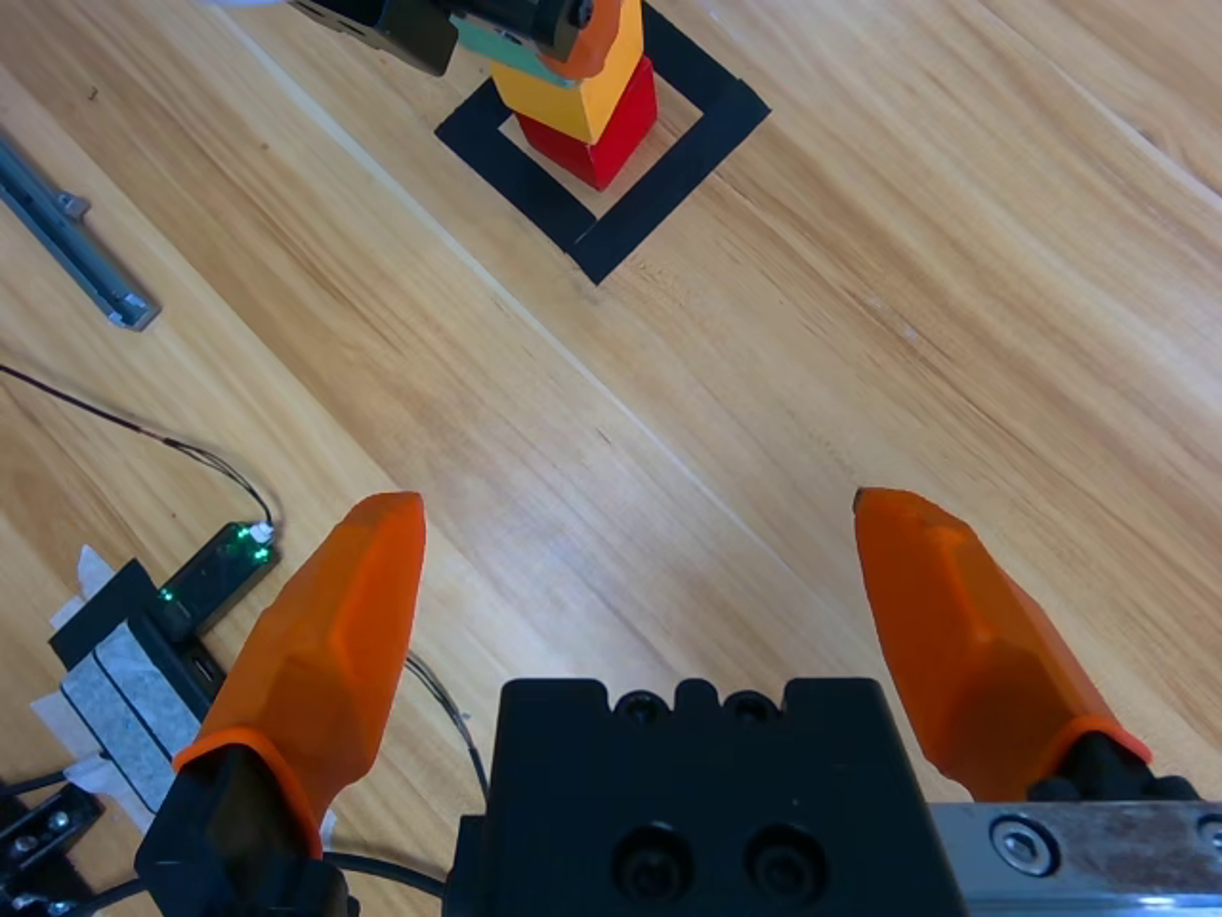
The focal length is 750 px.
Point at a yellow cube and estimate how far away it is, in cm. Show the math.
Position in the image: (579, 109)
Endpoints: (520, 112), (640, 57)
Span in pixels = sqrt((640 - 520)^2 + (112 - 57)^2) = 132 px
Actual span: about 4.6 cm
Depth = focal length * actual span / span in pixels = 750 * 4.6 / 132 = 26.1 cm
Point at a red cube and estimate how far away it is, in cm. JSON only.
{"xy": [596, 163], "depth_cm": 29.0}
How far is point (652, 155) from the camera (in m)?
0.314
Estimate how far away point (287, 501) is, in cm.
32.4
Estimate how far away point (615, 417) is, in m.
0.309
